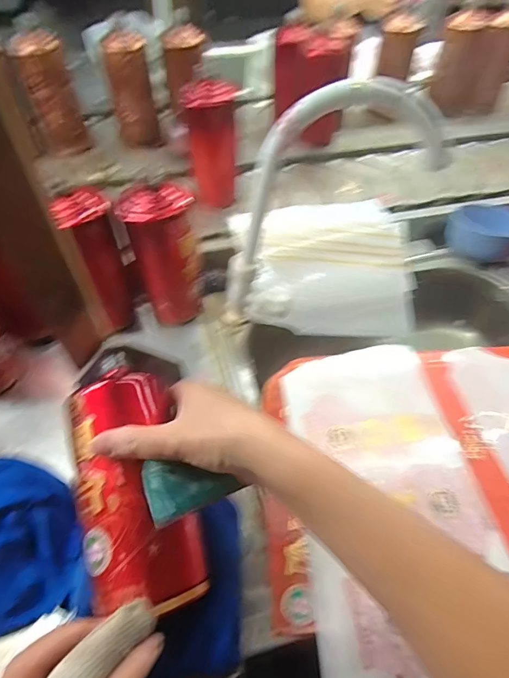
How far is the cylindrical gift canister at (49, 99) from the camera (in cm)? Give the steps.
Edge pixels: (27, 30), (77, 153)
Actual size ≈ 23.4 cm
Size in pixels = √((77 − 27)² + (153 − 30)²) = 133 px
Focal length ≈ 390 px
Distance = focal length × actual size ÷ size in pixels = 390 × 23.4 ÷ 133 = 68.6 cm
